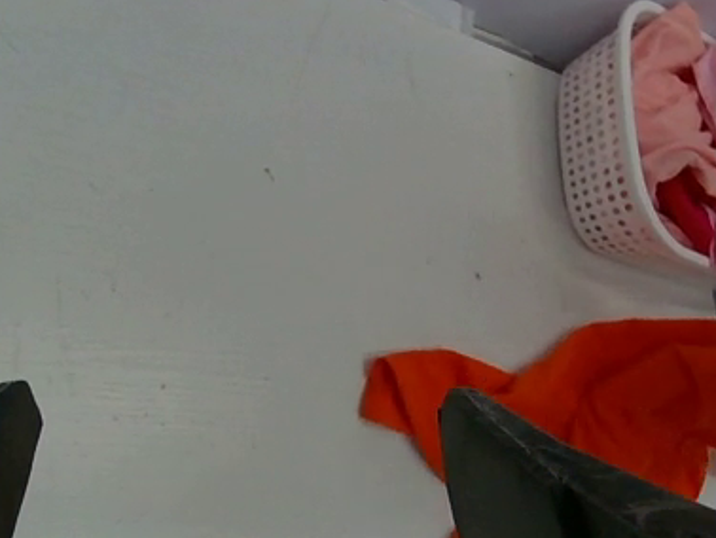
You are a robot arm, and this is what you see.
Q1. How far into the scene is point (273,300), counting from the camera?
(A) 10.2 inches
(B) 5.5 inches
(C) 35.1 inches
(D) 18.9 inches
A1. D

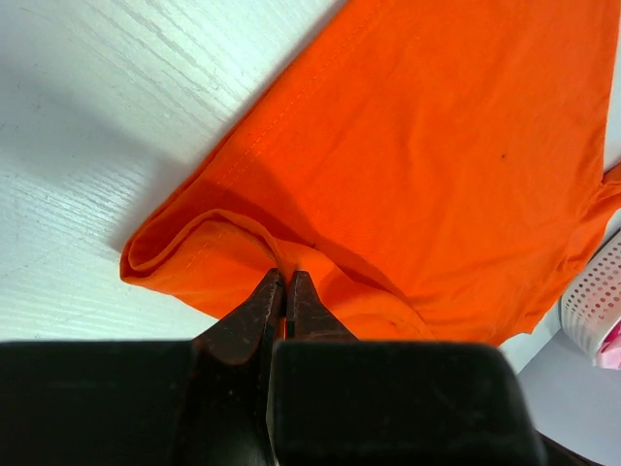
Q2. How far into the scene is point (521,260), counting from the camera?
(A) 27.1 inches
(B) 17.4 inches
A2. B

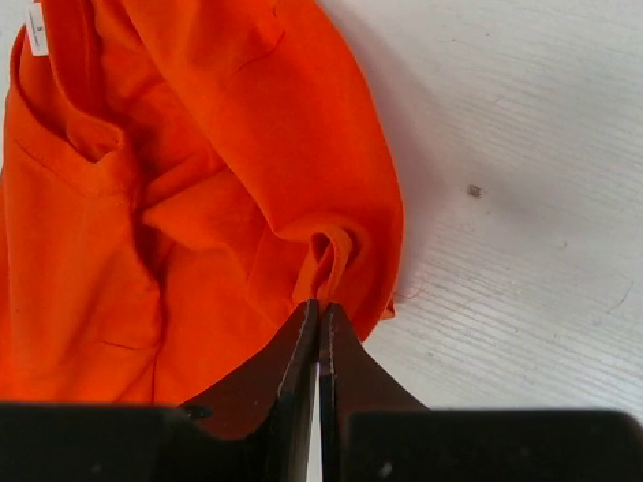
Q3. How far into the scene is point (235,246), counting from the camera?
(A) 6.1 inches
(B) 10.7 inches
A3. B

